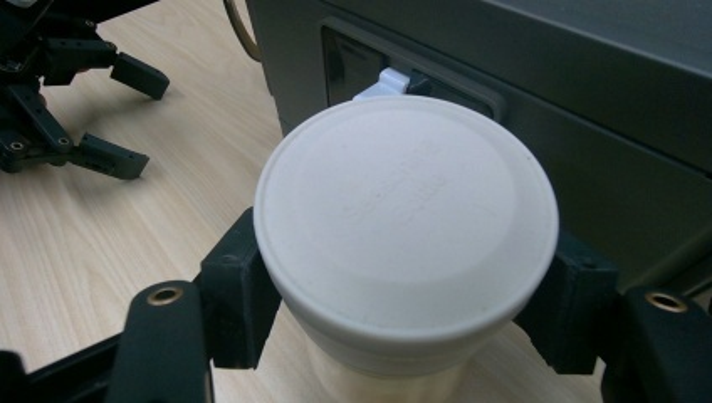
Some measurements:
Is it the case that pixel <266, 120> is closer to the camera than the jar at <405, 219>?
No
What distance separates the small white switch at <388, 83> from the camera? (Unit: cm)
13.0 centimetres
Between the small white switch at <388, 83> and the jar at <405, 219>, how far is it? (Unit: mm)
84 millimetres
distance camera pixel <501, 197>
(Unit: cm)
6.2 centimetres
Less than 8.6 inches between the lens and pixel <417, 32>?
Yes
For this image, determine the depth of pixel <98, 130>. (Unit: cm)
27.5 centimetres
